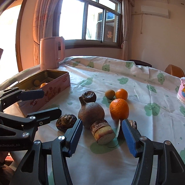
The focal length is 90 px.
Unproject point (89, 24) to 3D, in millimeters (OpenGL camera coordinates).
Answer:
(-104, 1336, -1349)

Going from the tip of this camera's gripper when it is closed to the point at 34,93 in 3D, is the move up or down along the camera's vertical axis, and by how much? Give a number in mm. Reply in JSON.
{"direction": "up", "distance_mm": 45}

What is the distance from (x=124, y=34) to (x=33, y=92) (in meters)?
2.455

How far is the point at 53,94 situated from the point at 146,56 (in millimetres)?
2529

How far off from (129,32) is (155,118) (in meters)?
2.512

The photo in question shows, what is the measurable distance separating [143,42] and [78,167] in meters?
2.696

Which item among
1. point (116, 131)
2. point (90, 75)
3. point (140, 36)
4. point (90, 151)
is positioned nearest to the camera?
point (90, 151)

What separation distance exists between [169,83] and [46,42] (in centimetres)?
69.9

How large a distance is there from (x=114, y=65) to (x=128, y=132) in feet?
1.317

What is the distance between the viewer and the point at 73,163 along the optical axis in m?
0.094

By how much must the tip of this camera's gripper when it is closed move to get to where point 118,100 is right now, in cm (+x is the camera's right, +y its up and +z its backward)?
(3.4, 2.9, -3.2)

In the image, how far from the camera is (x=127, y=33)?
1798mm

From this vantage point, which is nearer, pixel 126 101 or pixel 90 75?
pixel 126 101

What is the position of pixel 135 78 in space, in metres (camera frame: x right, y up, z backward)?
(0.199, 0.069, -0.368)

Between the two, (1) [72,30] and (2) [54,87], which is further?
(1) [72,30]

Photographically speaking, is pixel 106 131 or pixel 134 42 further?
pixel 134 42

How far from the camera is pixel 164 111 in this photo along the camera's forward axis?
0.179 m

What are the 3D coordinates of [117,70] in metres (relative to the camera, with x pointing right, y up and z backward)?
(0.122, 0.111, -0.410)

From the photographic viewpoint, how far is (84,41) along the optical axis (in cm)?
142.1

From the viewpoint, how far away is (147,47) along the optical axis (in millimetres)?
1807

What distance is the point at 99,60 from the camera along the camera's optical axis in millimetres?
467

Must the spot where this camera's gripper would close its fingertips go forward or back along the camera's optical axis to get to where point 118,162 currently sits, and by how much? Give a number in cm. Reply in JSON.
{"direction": "back", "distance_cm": 3.3}

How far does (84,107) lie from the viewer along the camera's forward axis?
0.144m

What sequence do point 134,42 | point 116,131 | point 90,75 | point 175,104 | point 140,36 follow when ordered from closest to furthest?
point 116,131, point 175,104, point 90,75, point 140,36, point 134,42

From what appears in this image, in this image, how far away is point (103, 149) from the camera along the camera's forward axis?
11.6cm

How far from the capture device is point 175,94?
0.258 m

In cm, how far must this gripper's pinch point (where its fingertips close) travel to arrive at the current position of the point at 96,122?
0.9
